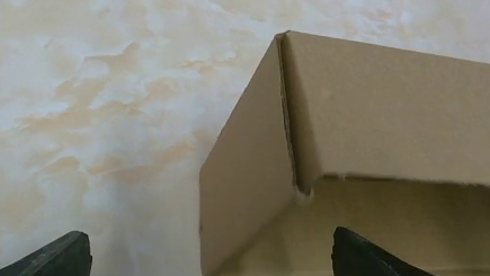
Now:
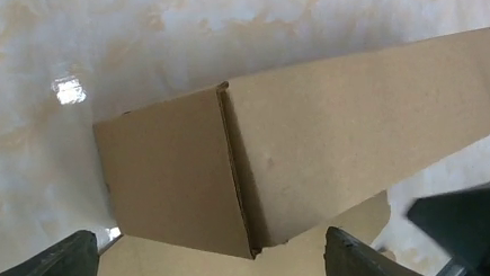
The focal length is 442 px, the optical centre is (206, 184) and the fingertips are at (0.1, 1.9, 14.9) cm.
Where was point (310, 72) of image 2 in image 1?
[393, 53]
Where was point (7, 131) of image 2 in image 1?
[129, 166]
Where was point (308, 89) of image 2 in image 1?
[388, 63]
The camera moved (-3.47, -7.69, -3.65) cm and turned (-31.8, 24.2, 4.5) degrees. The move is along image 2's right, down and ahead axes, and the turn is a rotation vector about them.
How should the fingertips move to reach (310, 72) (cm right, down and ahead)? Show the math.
Match in image 1: (393, 53)
Lens distortion: small
With the camera's turn undone = (393, 53) rotated by (31.8, -24.2, -4.5) degrees = (199, -292)
Shift in y = -292 - 72 = -364 px
Pixels from centre = -292 - 184 = -476 px
Depth = (focal length × move down - pixels from centre × move ahead) / shift = (442 × (-7.69) - (-476) × (-3.65)) / (-364) = (-3398.98 - 1737.4) / (-364) = -5136.38 / (-364) = 14.1 cm
Right of the camera = (x - centre x) × depth / focal length = (310 - 206) × 14.1 / 442 = 3.3 cm
Down from the camera = (y - centre y) × depth / focal length = (72 - 184) × 14.1 / 442 = -3.6 cm
Offset = (right, down, depth) - fingertips = (3.3, -3.6, 14.1) - (0.1, 1.9, 14.9) = (3.2, -5.5, -0.8) cm
Between the fingers? no
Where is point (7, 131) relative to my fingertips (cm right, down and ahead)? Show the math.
Match in image 1: (129, 166)
Lens distortion: small
With the camera's turn undone = (129, 166) rotated by (31.8, -24.2, -4.5) degrees = (-162, -139)
Shift in y = -139 - 131 = -270 px
Pixels from centre = -139 - 184 = -323 px
Depth = (focal length × move down - pixels from centre × move ahead) / shift = (442 × (-7.69) - (-323) × (-3.65)) / (-270) = (-3398.98 - 1178.95) / (-270) = -4577.93 / (-270) = 17.0 cm
Right of the camera = (x - centre x) × depth / focal length = (7 - 206) × 17.0 / 442 = -7.7 cm
Down from the camera = (y - centre y) × depth / focal length = (131 - 184) × 17.0 / 442 = -2.0 cm
Offset = (right, down, depth) - fingertips = (-7.7, -2.0, 17.0) - (0.1, 1.9, 14.9) = (-7.8, -3.9, 2.1) cm
Between the fingers? no
